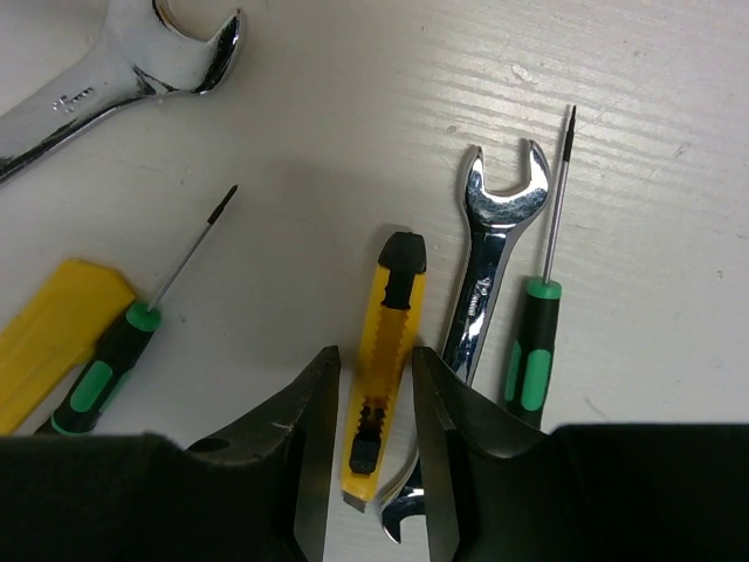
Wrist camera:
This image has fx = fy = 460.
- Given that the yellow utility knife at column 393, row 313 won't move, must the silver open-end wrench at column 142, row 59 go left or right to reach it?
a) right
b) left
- a)
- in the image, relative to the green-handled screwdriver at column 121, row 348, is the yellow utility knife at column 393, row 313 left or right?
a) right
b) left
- a)
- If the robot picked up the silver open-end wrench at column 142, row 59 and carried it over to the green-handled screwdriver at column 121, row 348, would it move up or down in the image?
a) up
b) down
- b)
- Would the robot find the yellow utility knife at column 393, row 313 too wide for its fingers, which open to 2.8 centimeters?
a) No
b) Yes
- a)
